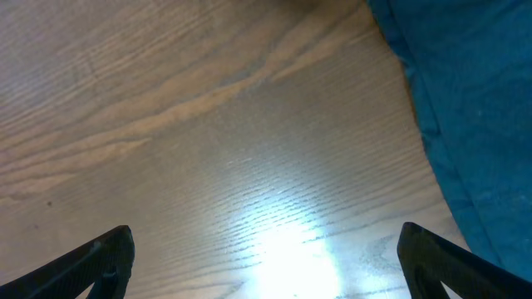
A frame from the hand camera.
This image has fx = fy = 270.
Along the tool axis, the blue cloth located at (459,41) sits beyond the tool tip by 15.9 cm.
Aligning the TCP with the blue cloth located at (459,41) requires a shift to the right.
